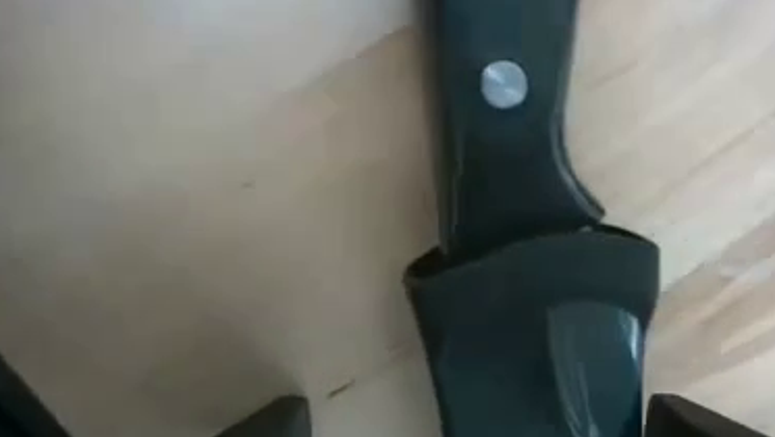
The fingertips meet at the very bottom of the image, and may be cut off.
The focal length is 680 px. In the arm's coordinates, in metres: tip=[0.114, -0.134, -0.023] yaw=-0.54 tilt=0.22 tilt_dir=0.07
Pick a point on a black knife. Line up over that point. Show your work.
Black knife: pixel (516, 300)
Where the gripper would land: (488, 424)
Gap right in the image ≈ -0.001 m
Gap up in the image ≈ 0.024 m
Image right, in the arm's axes = (cos(yaw), sin(yaw)) = (cos(-0.54), sin(-0.54)) = (0.858, -0.514)
Image up, in the arm's axes = (-sin(yaw), cos(yaw)) = (0.514, 0.858)
Move = gap right × image right + gap up × image up = -0.001 × (0.858, -0.514) + 0.024 × (0.514, 0.858) = (0.011, 0.021) m
Goal = tip + move = (0.114, -0.134) + (0.011, 0.021) = (0.125, -0.113) m
Distance to move = √(0.011² + 0.021²) = 0.024 m
Lined up before moving (within 0.02 m)? 0.024 ≥ 0.02, so no
